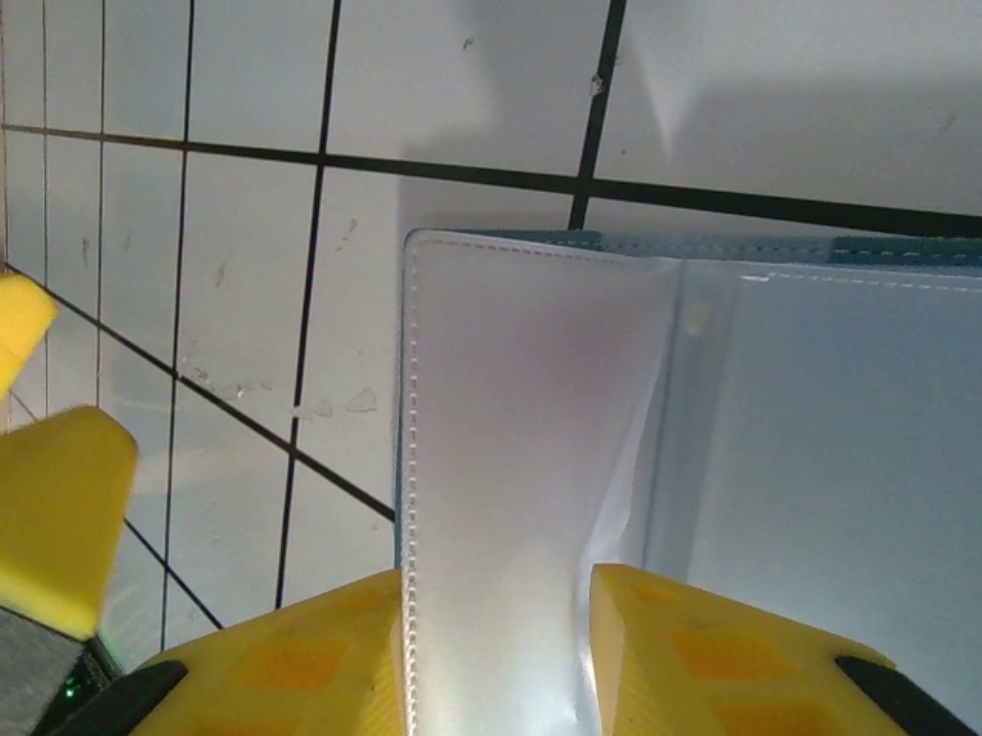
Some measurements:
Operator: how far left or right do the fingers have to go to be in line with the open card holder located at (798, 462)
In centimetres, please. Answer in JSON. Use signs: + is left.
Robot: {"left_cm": -5.2}
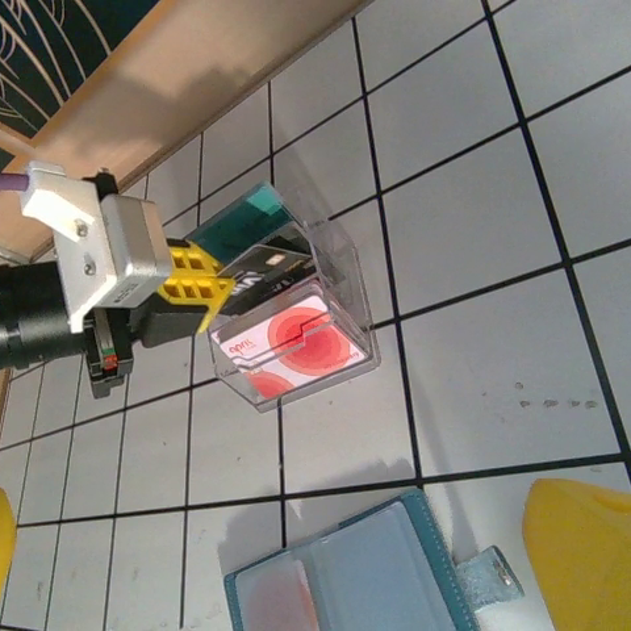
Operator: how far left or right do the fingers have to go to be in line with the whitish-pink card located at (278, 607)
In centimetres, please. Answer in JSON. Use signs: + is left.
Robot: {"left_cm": -1.3}
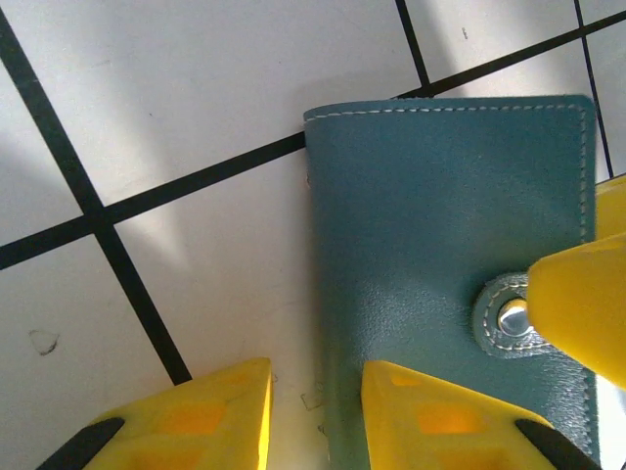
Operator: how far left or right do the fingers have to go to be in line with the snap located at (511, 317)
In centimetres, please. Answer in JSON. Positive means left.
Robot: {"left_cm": -4.9}
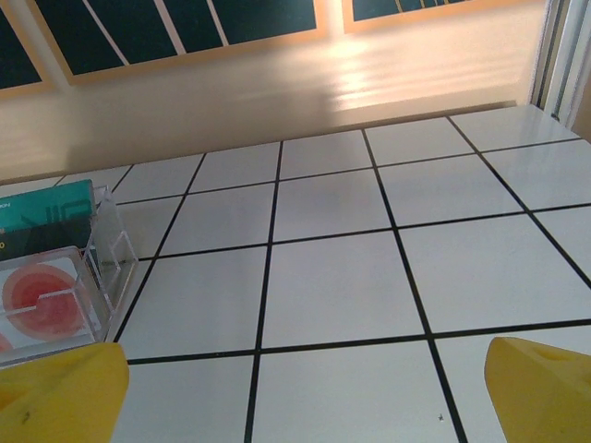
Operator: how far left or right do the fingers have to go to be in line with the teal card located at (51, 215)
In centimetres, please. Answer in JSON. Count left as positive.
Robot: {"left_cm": 19.1}
